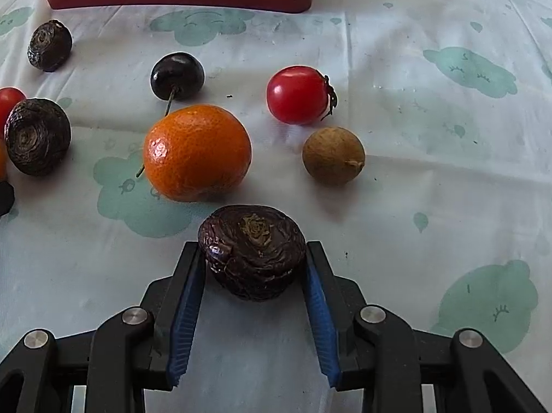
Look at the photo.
If things can only be pushed rightward in the camera's view, which of the tomato near (300, 95) or the large orange near (197, 151) should be pushed to widen the gap between them?
the tomato

A caption banner slides in from one edge of the photo. From which edge, top or bottom, must it come to cover the tomato near (300, 95) before the dark wrinkled fruit near (252, 245)?
top

If the tomato near (300, 95) were spun around to face directly away from the large orange near (197, 151), which side of the picture would it be facing, left or right?
right

